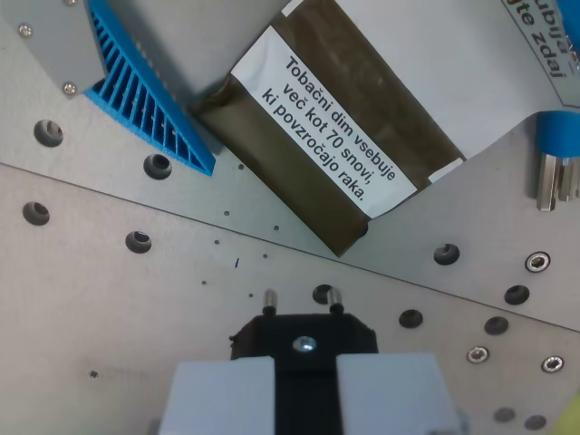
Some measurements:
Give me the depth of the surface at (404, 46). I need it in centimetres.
31.7

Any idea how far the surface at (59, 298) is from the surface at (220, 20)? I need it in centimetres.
23.2

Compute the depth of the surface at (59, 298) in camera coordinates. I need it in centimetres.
40.7

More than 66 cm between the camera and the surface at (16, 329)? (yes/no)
No.

